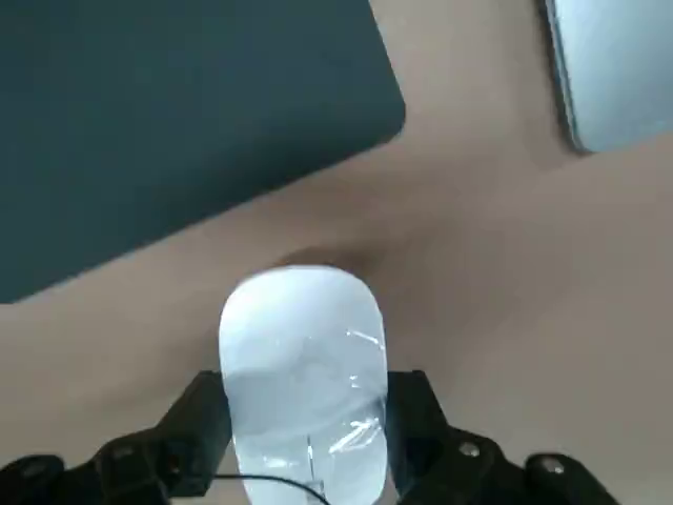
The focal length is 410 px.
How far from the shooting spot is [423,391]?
0.125 meters

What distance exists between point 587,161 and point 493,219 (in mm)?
42

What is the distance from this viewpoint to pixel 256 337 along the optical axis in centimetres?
12.8

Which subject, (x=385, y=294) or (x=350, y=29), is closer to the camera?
(x=350, y=29)

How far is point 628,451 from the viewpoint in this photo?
0.211 metres

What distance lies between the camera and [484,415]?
8.03 inches

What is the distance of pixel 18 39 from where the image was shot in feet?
0.486

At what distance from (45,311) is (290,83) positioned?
0.501ft

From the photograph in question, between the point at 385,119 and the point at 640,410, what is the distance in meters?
0.192

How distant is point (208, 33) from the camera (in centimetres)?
14.7

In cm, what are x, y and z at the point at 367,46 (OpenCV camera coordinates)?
(1.0, -7.7, 14.8)

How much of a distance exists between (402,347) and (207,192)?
0.111 metres

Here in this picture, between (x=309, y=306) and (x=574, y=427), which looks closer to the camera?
(x=309, y=306)

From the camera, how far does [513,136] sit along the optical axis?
6.23 inches

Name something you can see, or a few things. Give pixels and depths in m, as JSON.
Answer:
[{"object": "mouse", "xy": [306, 358], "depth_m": 0.129}]

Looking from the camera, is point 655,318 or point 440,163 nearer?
point 440,163

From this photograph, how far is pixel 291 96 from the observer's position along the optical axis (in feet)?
0.506

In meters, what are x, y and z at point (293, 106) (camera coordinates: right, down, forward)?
(-0.018, -0.057, 0.155)
